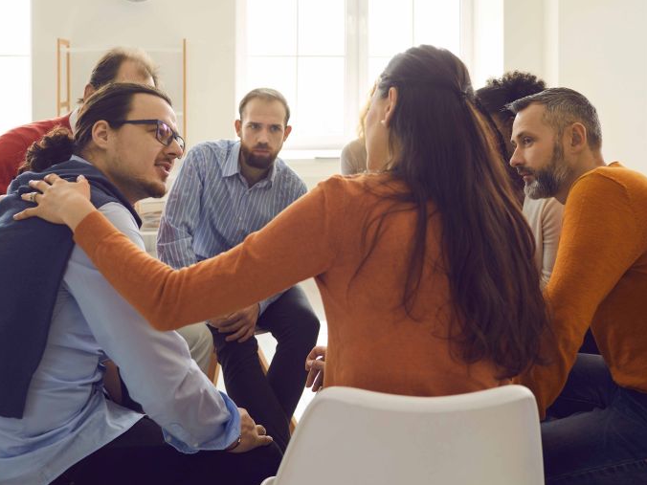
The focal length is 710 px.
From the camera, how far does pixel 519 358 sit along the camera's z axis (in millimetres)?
1148

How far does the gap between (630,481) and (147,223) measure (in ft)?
11.0

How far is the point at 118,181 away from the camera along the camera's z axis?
1562 mm

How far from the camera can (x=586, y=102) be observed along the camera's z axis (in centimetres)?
172

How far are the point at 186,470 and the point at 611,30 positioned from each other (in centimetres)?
480

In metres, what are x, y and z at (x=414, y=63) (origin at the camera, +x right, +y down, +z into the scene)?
(0.15, -0.29, 1.15)

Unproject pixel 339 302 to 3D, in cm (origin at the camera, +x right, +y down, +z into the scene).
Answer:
(2, 9, 111)

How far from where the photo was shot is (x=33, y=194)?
1237mm

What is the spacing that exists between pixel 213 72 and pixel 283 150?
856 millimetres

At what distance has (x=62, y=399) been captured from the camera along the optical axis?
1.22 m

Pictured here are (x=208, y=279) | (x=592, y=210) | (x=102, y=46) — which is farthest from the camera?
(x=102, y=46)

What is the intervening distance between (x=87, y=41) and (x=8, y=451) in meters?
4.13

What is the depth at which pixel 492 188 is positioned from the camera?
44.8 inches

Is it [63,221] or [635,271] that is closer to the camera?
[63,221]

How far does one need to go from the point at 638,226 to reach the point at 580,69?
160 inches

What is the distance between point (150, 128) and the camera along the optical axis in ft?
5.11

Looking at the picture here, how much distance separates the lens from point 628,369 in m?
1.43

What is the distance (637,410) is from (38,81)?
4467 mm

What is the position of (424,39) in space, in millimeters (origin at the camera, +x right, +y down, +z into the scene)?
(810, -1627, 5709)

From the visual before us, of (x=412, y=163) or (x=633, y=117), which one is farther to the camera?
(x=633, y=117)

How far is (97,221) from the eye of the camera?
117 centimetres

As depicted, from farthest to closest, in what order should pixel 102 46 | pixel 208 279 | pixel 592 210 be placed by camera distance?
pixel 102 46, pixel 592 210, pixel 208 279
